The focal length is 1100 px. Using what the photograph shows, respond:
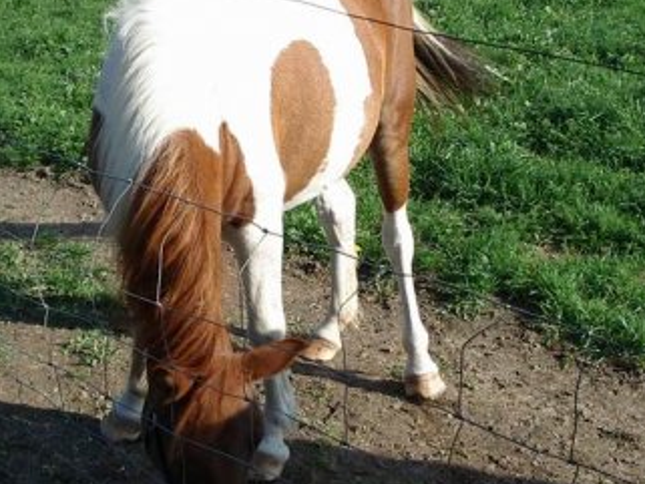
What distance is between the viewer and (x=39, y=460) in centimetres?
396

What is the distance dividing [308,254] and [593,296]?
1406 mm

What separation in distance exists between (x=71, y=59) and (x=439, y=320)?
4.41m

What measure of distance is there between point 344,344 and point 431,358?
1.38ft

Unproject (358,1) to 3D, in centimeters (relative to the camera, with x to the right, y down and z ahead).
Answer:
(15, -103, 466)

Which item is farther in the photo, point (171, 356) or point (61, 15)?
point (61, 15)

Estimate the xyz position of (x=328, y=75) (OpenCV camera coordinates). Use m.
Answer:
(0.02, -0.63, 4.11)

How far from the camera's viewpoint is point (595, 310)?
4.89 metres

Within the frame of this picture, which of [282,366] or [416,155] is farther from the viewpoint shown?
[416,155]

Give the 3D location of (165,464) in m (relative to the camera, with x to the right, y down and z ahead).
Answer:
(-0.40, 0.57, 2.85)

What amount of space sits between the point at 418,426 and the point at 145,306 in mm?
1748

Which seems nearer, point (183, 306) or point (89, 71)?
point (183, 306)

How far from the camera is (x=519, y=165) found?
619cm

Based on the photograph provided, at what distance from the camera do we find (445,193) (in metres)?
6.14

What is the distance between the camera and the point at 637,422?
429 centimetres

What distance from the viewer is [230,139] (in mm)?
3331

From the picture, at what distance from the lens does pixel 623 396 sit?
4446 mm

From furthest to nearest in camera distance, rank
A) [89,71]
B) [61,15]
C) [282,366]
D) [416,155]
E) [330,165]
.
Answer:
[61,15] > [89,71] > [416,155] > [330,165] > [282,366]

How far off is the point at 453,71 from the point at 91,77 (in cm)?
338

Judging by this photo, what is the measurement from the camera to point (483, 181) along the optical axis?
243 inches

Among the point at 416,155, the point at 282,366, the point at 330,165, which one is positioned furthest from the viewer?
the point at 416,155

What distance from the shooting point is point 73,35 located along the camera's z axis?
28.9ft

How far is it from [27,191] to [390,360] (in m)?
2.62
